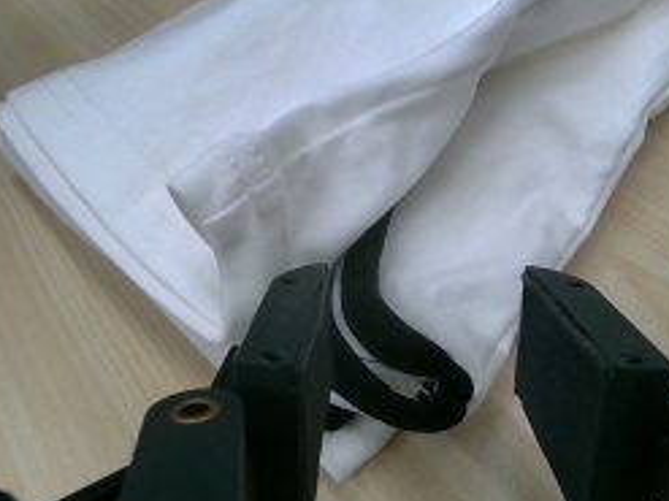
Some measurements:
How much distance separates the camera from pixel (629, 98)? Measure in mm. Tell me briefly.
Looking through the camera, pixel (629, 98) is about 156 mm away.
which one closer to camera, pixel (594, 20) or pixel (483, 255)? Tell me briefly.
From the camera's viewpoint, the closer of pixel (594, 20) and pixel (483, 255) is pixel (483, 255).
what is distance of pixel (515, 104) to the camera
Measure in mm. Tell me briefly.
The z-distance from the camera to pixel (515, 104) is 165 mm.
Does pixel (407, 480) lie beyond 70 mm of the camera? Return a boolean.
true
